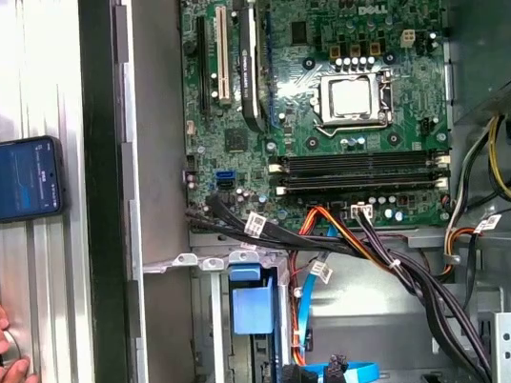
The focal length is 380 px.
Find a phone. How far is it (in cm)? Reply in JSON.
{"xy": [23, 178], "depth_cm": 37.1}
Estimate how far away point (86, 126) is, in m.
0.201
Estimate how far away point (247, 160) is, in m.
0.355
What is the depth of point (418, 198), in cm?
34.8
